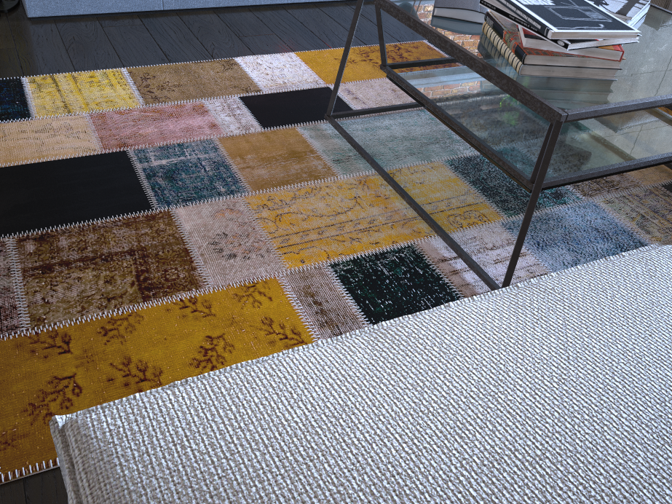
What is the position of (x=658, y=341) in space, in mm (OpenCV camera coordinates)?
(369, 103, 740)

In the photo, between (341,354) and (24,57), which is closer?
(341,354)

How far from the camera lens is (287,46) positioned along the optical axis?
7.78 feet

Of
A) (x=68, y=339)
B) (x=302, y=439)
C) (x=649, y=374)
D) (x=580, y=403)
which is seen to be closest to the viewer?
(x=302, y=439)

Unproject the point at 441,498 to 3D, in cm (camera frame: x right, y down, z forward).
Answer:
(9, 21, 54)

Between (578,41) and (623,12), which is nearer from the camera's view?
(578,41)

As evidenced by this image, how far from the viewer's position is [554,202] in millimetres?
1671

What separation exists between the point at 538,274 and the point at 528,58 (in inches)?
18.3

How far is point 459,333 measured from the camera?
0.74 metres

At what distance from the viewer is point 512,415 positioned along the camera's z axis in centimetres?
62

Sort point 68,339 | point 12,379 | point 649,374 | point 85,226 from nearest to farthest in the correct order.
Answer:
point 649,374
point 12,379
point 68,339
point 85,226

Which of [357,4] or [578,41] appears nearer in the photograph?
[578,41]

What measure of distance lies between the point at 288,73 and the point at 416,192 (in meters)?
0.77

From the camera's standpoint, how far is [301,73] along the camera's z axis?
2168 mm

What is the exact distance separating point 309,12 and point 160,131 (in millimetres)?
1213

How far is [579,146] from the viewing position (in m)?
1.52

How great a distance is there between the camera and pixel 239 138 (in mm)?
1776

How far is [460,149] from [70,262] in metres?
1.09

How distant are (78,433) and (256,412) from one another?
166 millimetres

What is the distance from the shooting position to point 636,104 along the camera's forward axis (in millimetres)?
1206

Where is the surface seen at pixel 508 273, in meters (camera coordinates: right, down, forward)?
(0.35, 0.04, 1.29)

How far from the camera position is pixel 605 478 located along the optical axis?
0.56 metres

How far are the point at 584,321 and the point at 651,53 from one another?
0.95 m
